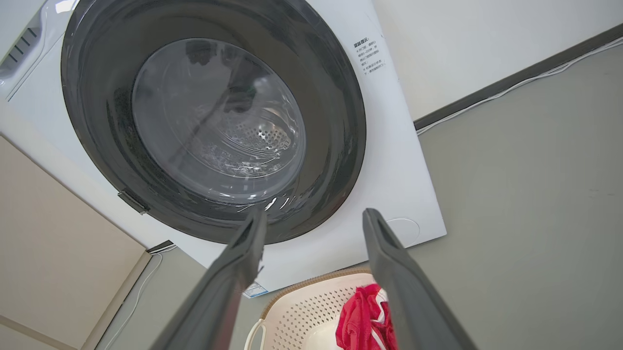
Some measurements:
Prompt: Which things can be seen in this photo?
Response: There is a washing machine, a laundry basket, a red and white cloth item, some cables along the wall and two gripper fingers.

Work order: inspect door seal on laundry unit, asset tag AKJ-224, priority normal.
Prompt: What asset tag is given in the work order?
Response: The asset tag is AKJ-224.

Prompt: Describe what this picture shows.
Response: A gripper is held in front of a white front-loading washing machine, with a pale basket holding red and white fabric on the grey floor below.

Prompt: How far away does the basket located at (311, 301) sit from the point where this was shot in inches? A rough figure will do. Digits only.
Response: 21

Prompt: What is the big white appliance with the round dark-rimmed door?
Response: It is a front-loading washing machine.

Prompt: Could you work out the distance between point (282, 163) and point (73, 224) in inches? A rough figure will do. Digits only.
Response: 42

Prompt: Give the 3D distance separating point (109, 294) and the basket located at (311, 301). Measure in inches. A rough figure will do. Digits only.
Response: 40

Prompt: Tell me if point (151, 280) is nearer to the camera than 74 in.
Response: Yes.

